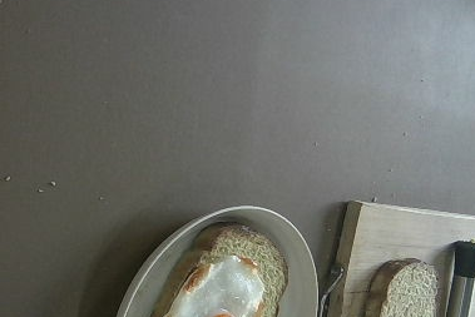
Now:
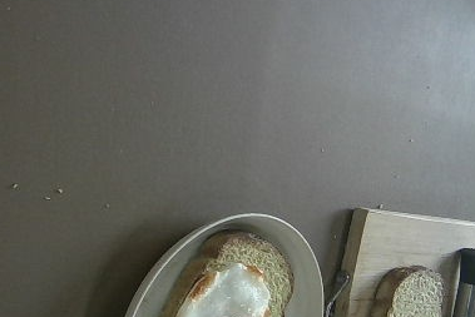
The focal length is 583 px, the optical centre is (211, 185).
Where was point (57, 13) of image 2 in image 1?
[49, 5]
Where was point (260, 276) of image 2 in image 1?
[254, 268]
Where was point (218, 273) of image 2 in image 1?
[212, 266]
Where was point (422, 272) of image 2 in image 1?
[417, 265]
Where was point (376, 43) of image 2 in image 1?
[370, 36]
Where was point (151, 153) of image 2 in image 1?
[144, 146]
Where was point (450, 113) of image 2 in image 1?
[444, 106]
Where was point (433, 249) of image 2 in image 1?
[427, 242]
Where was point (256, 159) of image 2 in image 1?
[250, 152]
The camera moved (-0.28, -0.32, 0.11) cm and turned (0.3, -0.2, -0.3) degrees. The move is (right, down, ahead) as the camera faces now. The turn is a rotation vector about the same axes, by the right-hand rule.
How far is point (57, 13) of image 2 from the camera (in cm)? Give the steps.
Same point in image 1: (49, 5)
Lens distortion: small
Corrected for the turn = (49, 5) rotated by (-0.3, 0.2, 0.3) degrees = (52, 8)
Disparity in x = 52 − 57 = -5 px, too small to triangulate
Depth ≈ 33.4 cm
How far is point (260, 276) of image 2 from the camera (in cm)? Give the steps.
Same point in image 1: (254, 268)
Lens distortion: small
Corrected for the turn = (254, 268) rotated by (-0.3, 0.2, 0.3) degrees = (256, 271)
Disparity in y = 271 − 276 = -5 px, too small to triangulate
Depth ≈ 43.1 cm
